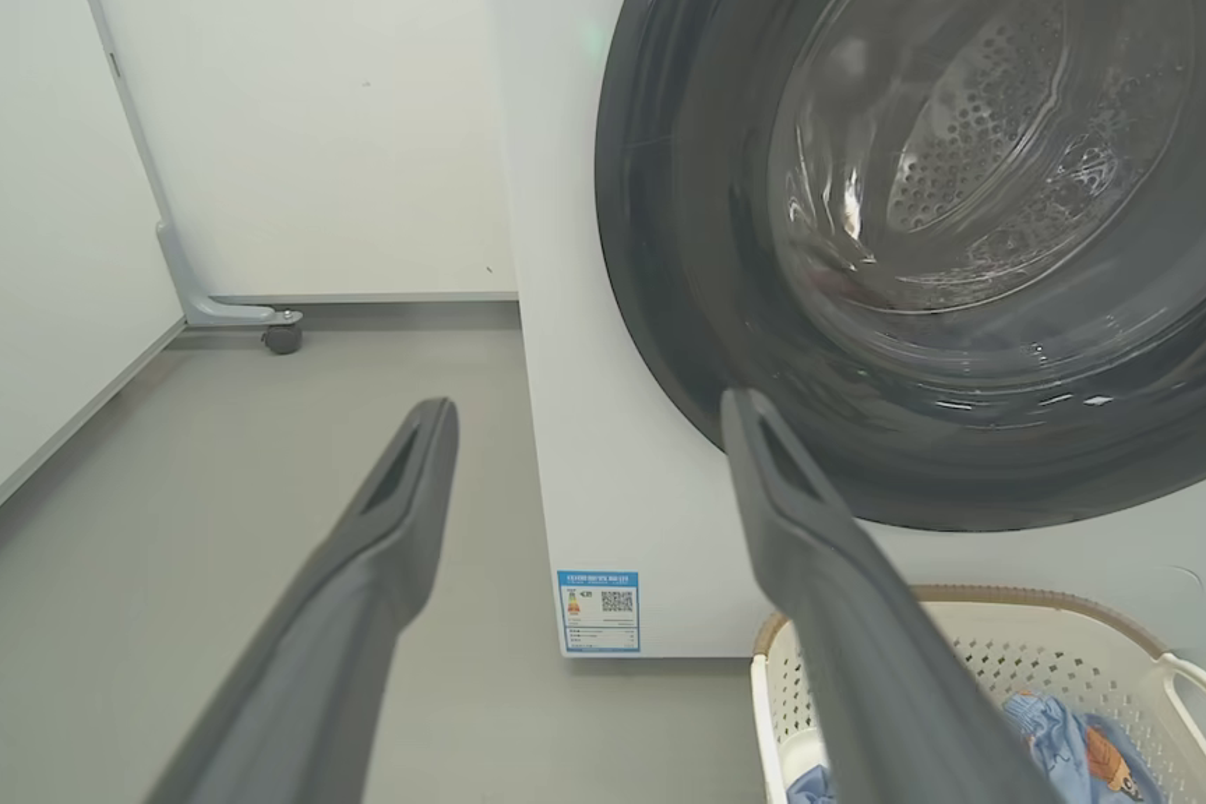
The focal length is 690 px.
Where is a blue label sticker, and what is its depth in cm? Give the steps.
Location: (602, 592)
Endpoints: (561, 612), (638, 612)
Size in pixels = 638 − 561 = 77 px
True size ≈ 6.2 cm
Distance = focal length × true size / size in pixels = 690 × 6.2 / 77 = 55.6 cm
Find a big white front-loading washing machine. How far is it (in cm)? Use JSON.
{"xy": [986, 69], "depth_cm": 38.9}
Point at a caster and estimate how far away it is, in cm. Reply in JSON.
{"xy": [278, 334], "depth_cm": 106.9}
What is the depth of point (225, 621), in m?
0.658
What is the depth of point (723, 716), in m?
0.566
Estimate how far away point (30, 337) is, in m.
0.775
